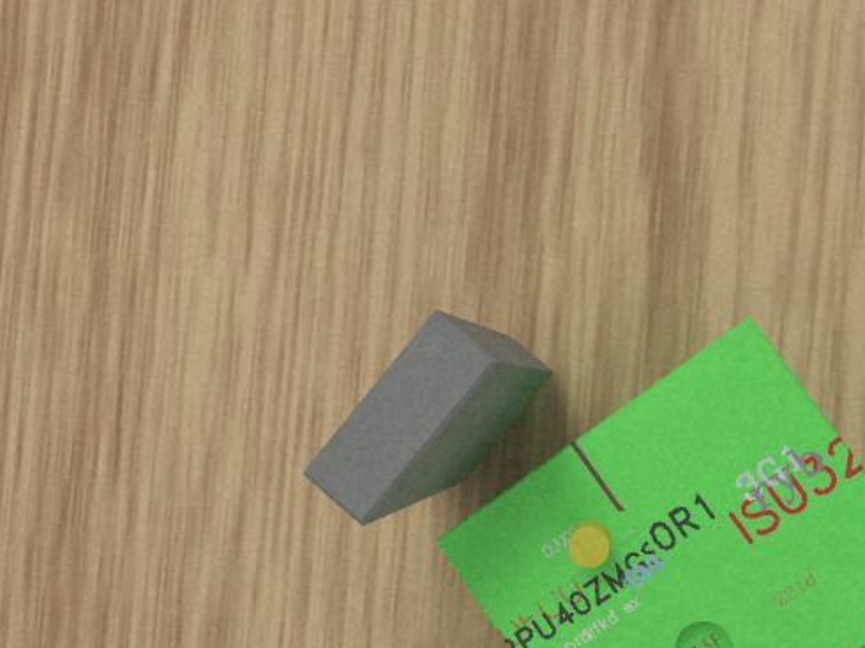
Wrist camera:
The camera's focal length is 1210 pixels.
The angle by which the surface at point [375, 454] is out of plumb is 90°.
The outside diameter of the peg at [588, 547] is 0.8 cm.
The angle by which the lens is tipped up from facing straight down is 11°.
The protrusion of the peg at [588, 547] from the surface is 1.2 cm.
